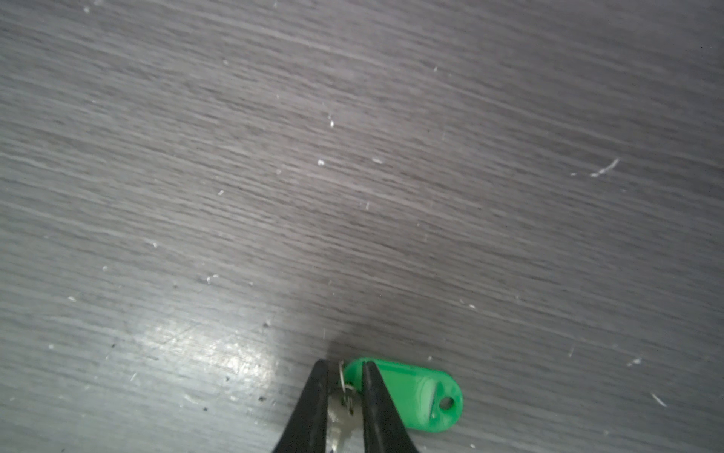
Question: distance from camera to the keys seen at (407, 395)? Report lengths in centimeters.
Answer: 9.7 centimeters

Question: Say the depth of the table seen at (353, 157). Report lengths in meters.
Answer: 0.097 meters

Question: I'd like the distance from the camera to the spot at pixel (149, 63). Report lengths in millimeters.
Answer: 96 millimeters

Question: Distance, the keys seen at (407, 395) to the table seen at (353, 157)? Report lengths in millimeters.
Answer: 88 millimeters

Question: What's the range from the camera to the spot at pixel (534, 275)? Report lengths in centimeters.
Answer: 9.9 centimeters

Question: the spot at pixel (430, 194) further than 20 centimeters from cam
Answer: no

